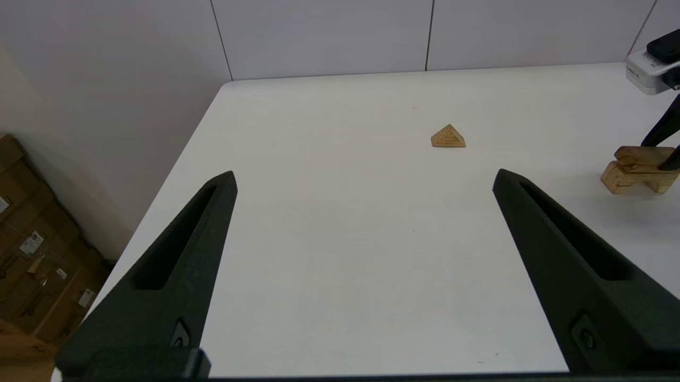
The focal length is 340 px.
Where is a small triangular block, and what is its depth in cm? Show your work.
Location: (447, 138)
Edge pixels: (433, 135), (461, 136)
Size in pixels = √((461 - 433)² + (136 - 135)²) = 28 px
Actual size ≈ 4.0 cm
Distance = focal length × actual size / size in pixels = 340 × 4.0 / 28 = 48.6 cm
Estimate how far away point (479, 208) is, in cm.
40.1
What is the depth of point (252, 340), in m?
0.292
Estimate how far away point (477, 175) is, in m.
0.445
